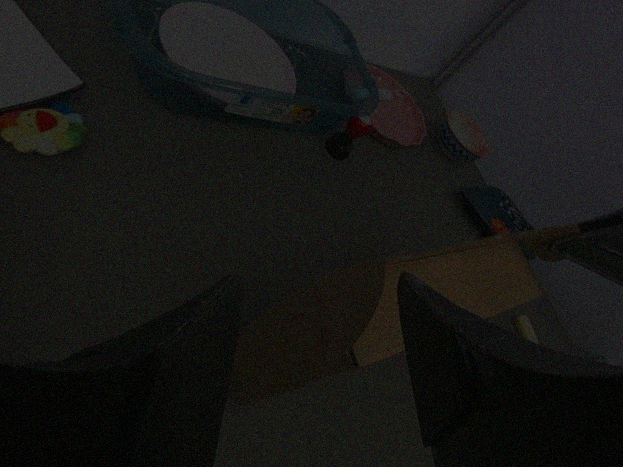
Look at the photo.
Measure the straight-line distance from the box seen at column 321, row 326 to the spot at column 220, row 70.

It's about 42.1 cm.

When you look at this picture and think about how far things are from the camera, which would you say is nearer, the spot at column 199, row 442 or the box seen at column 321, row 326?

The spot at column 199, row 442, by the look of it.

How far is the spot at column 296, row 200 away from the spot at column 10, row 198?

Approximately 30.2 cm.

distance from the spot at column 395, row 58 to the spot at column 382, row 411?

About 74.3 cm.

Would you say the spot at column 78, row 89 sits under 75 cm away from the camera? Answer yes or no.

Yes

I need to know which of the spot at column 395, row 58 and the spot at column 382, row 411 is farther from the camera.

It would be the spot at column 395, row 58.

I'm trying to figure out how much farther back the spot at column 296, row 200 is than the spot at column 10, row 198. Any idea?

The spot at column 296, row 200 is farther by 17.8 cm.

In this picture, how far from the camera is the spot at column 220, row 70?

I'd estimate 52.0 cm.

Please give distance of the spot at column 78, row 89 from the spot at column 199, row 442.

Straight line: 41.4 cm.

